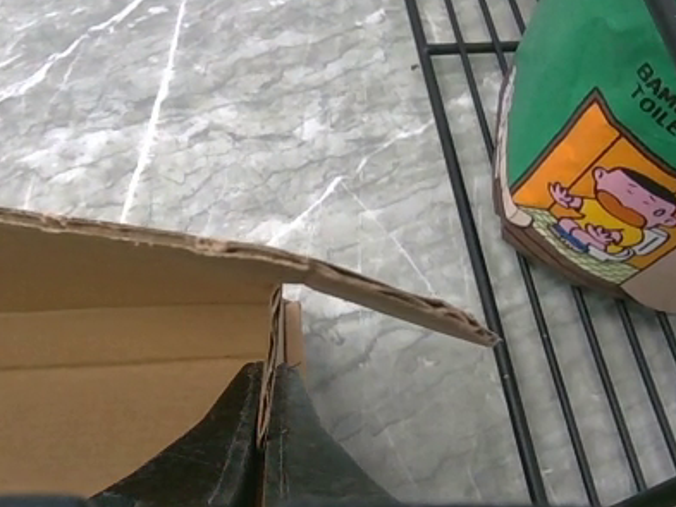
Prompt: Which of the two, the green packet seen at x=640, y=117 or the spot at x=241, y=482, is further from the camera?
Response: green packet seen at x=640, y=117

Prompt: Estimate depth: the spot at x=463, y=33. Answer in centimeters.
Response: 33.0

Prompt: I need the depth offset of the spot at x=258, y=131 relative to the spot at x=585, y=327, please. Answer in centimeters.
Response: 4.5

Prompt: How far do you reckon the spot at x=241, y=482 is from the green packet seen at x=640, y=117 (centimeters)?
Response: 14.2

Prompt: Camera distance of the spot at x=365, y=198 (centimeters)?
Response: 27.9

